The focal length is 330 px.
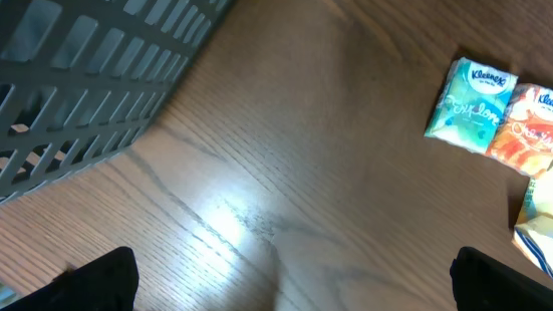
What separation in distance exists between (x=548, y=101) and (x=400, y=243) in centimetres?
18.4

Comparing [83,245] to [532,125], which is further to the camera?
[83,245]

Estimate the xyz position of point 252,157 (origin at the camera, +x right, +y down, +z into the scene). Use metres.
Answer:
(-0.024, 0.001, 0.329)

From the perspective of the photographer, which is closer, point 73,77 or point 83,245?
point 73,77

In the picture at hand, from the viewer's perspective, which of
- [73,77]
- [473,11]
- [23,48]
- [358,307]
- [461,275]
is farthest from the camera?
[358,307]

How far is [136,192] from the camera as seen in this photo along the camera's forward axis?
1.128 feet

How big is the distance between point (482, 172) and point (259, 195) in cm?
22.3

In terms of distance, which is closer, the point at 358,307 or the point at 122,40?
the point at 122,40

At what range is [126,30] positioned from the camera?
0.181 metres

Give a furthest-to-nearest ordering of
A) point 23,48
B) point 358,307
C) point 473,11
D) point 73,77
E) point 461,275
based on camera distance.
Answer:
point 358,307 > point 473,11 > point 73,77 > point 23,48 > point 461,275

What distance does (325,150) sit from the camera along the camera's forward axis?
0.322m

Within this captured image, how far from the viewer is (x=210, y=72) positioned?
32.2cm

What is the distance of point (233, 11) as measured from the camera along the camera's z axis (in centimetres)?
31.3

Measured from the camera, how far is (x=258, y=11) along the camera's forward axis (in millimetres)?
311

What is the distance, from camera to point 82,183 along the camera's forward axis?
1.139ft

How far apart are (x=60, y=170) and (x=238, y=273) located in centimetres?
20.0

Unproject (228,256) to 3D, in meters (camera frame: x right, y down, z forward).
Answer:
(-0.050, 0.105, 0.344)

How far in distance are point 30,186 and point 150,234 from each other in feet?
0.555

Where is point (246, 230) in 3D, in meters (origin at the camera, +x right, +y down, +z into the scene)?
(-0.031, 0.077, 0.339)

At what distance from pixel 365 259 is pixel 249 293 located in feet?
0.420

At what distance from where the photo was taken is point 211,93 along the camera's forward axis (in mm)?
324

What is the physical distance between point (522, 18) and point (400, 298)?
0.298 m

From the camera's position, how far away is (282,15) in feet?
1.014
